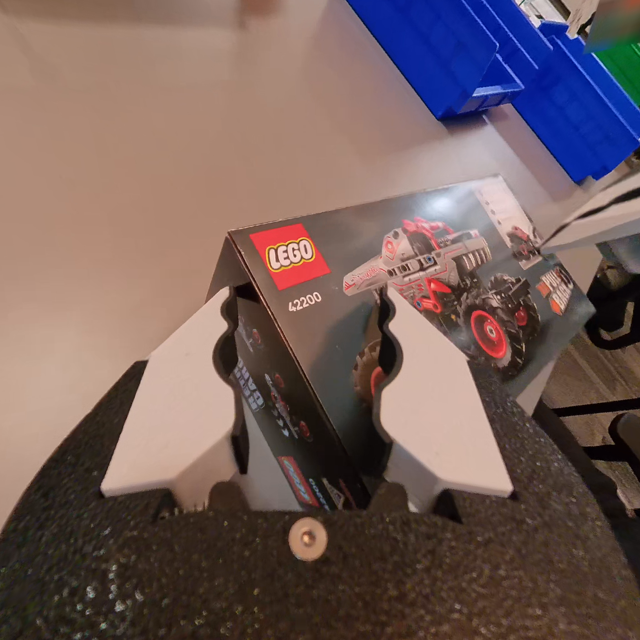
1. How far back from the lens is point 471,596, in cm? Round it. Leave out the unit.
4
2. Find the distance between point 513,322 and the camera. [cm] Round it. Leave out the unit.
21
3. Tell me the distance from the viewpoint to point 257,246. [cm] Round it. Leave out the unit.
14
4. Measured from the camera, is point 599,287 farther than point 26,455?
yes
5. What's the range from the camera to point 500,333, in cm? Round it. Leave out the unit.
20
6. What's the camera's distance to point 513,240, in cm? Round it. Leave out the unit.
25
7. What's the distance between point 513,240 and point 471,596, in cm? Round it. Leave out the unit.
26
